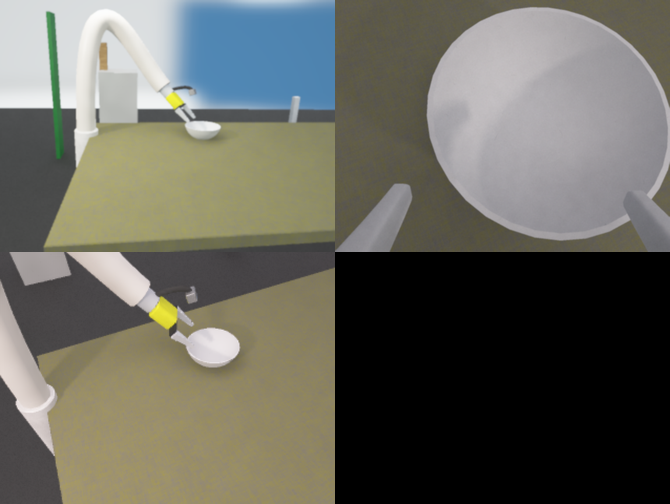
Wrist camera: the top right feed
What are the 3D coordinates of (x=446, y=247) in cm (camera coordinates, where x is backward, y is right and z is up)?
(-14.0, -3.6, -7.8)

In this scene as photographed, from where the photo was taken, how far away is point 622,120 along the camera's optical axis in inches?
5.97

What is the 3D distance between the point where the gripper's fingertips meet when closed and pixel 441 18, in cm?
17.6

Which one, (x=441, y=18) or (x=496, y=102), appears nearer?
(x=496, y=102)

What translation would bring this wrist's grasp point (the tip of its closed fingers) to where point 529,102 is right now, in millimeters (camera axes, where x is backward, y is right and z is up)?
(-79, 14, 49)

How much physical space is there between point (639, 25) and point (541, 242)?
0.217 m

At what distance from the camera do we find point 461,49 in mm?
136

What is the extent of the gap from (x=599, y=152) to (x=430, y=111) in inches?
4.61

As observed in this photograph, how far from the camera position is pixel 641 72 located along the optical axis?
140mm

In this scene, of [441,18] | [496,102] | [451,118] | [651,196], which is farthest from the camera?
[441,18]

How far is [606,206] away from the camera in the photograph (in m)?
0.120

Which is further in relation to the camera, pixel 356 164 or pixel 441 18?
pixel 441 18

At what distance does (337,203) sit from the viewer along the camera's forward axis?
0.143m

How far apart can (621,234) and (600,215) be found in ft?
0.179

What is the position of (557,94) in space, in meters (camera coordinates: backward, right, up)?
(-0.176, 0.045, 0.025)

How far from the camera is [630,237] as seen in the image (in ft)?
0.493

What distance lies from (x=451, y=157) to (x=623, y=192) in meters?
0.099

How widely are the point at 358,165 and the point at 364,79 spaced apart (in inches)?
2.69

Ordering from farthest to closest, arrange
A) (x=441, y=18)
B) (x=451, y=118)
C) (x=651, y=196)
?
(x=441, y=18) > (x=451, y=118) > (x=651, y=196)

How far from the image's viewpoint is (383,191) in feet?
0.483

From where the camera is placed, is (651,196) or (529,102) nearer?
(651,196)

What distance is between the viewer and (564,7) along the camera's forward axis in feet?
0.702

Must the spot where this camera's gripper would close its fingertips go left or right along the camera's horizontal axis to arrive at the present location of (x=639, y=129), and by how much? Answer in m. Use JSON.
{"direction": "right", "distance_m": 0.081}

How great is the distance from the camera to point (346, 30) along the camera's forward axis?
186 mm

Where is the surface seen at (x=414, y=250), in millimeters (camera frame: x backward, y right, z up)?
(-138, -56, -78)

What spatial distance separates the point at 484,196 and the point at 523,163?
1.94 inches
